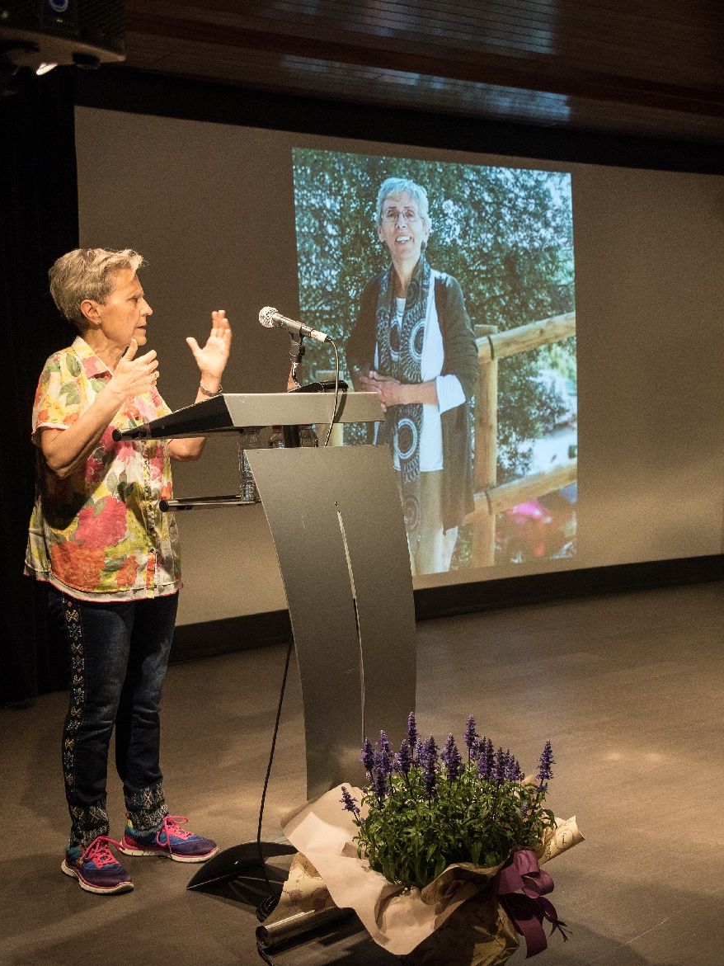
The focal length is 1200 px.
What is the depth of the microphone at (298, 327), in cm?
271.9
